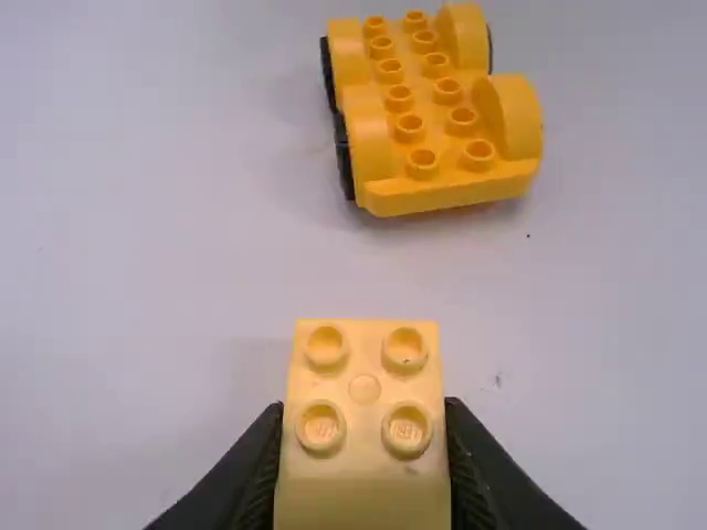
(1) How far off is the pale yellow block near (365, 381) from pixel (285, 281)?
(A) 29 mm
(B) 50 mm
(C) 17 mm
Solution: B
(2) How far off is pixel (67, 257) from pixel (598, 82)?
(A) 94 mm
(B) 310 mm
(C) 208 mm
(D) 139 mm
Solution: C
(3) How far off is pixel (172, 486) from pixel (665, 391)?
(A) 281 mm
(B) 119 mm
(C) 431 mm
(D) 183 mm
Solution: B
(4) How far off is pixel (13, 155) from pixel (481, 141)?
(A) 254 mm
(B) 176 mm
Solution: B
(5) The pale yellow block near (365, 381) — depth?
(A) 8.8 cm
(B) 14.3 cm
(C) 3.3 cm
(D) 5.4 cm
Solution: A
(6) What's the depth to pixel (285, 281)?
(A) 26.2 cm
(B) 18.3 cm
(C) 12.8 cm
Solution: C
